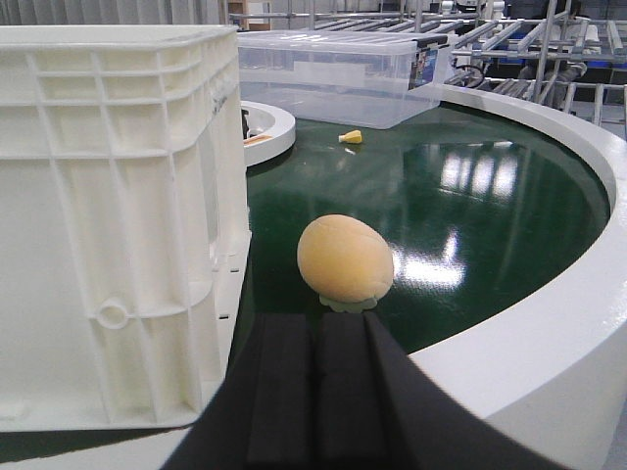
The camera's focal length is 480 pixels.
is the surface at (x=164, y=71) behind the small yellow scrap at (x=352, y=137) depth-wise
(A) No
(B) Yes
(A) No
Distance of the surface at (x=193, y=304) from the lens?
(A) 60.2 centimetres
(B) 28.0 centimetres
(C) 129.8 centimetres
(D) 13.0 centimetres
(B) 28.0 centimetres
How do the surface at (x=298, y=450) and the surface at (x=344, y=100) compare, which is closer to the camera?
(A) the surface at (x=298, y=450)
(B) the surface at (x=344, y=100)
(A) the surface at (x=298, y=450)
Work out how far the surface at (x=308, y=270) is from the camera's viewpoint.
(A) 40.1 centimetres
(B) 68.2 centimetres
(A) 40.1 centimetres
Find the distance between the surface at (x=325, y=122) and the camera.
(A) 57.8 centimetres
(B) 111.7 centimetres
(B) 111.7 centimetres
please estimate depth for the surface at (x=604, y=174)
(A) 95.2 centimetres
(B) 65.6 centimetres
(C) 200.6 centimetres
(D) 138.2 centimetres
(B) 65.6 centimetres
